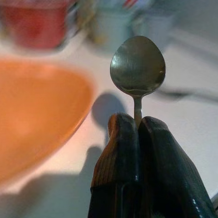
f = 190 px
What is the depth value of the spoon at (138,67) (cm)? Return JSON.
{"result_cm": 14.0}

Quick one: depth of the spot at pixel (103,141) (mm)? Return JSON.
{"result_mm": 183}

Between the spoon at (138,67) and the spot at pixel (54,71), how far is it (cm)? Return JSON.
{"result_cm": 15.9}

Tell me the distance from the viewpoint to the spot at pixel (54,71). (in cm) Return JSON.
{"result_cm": 26.4}

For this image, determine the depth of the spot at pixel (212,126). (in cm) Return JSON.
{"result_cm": 21.8}

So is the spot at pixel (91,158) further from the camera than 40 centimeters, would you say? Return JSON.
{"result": false}

